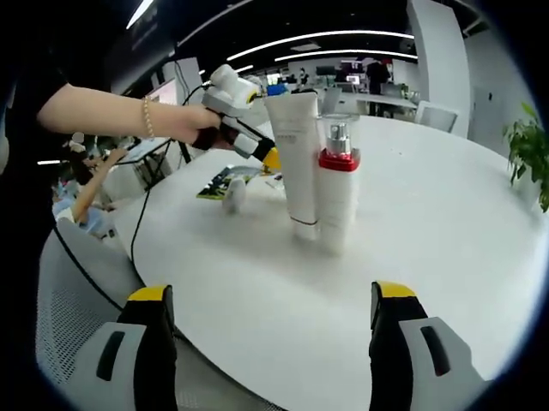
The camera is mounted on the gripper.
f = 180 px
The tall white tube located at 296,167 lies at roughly 19.3 centimetres from the camera.
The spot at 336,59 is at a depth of 351.1 centimetres.
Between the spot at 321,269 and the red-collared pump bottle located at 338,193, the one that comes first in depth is the red-collared pump bottle located at 338,193.
